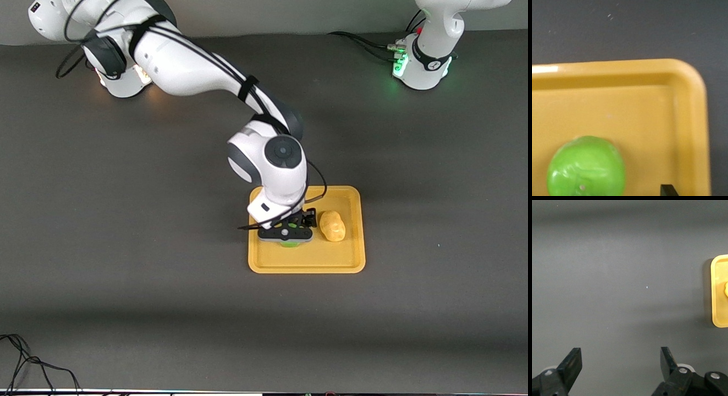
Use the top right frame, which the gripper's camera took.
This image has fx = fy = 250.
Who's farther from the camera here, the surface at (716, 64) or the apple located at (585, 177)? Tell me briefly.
Probably the surface at (716, 64).
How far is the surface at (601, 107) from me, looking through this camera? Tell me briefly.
27.9 centimeters from the camera.
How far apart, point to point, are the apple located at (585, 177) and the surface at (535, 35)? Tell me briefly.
I'd say 17.4 centimeters.
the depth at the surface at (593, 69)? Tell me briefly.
Approximately 25.4 centimeters.
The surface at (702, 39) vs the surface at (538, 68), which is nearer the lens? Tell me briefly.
The surface at (538, 68).
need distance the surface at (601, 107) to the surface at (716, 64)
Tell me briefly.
They're about 14.0 centimeters apart.
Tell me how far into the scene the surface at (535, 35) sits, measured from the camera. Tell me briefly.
Depth: 27.7 centimeters.
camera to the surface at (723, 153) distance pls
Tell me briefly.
The camera is 29.2 centimeters from the surface at (723, 153).
